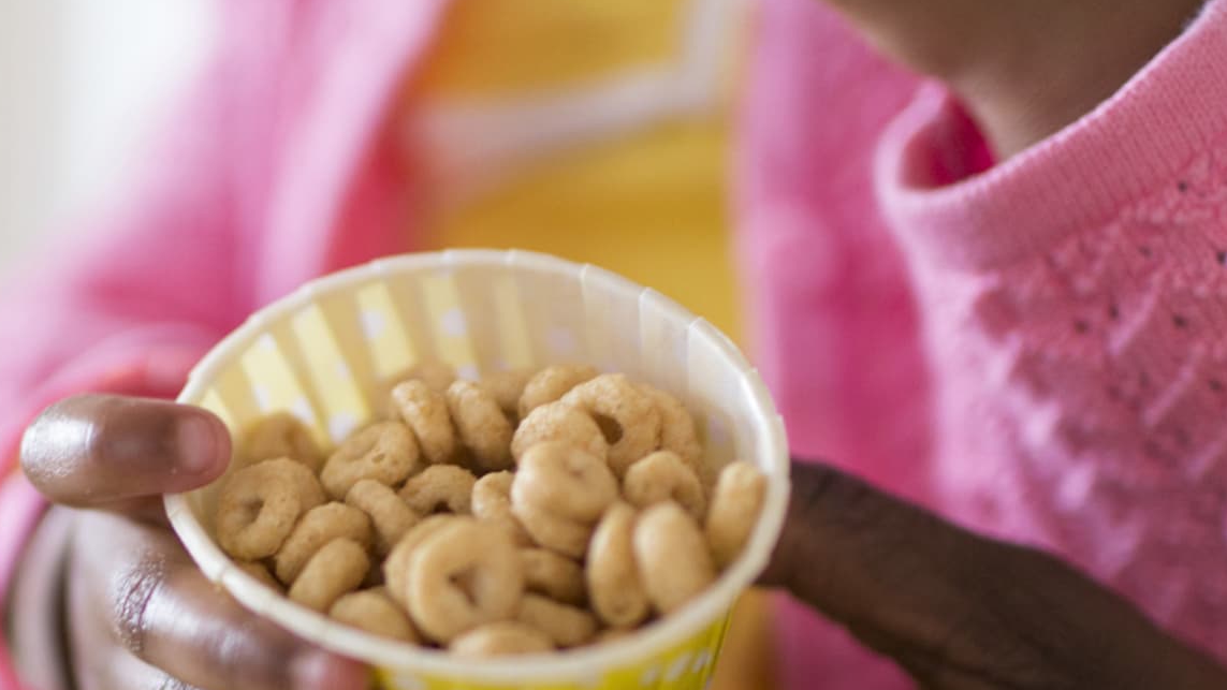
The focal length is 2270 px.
| Euclidean the cup of cereal at [498, 508]–the yellow polka dot cup at [472, 335] | 4 cm |
| nearer to lens (the spot at pixel [375, 222] / the spot at pixel [1199, 257]) | The spot at pixel [1199, 257] |
| real distance the spot at pixel [393, 209] to the spot at pixel [1199, 257] | 16 cm |
| shallower of the cup of cereal at [498, 508] and the spot at pixel [1123, 544] | The cup of cereal at [498, 508] |
| direct distance the spot at pixel [1123, 544]–the spot at pixel [375, 222] | 15 cm |
| camera distance the spot at pixel [393, 209] minus the yellow polka dot cup at [472, 335] | 11 cm |
